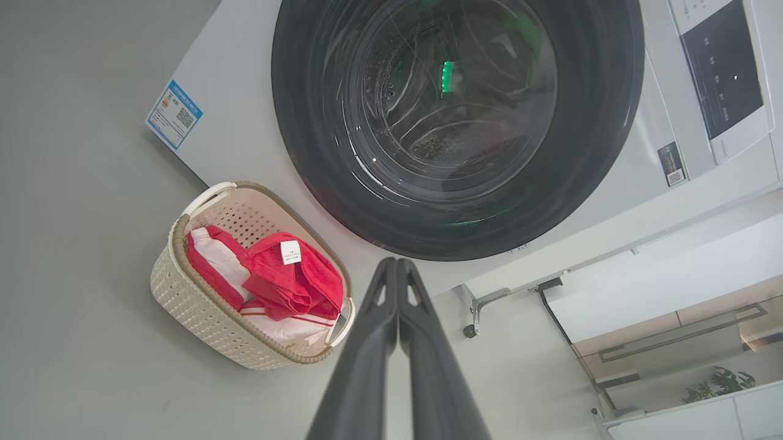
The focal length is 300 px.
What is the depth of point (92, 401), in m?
0.32
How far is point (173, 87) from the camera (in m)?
0.49
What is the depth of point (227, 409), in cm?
44.6
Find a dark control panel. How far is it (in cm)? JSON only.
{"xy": [722, 80], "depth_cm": 36.7}
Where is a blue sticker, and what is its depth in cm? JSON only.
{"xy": [174, 114], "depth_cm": 51.6}
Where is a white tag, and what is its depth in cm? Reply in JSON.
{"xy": [289, 252], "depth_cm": 40.0}
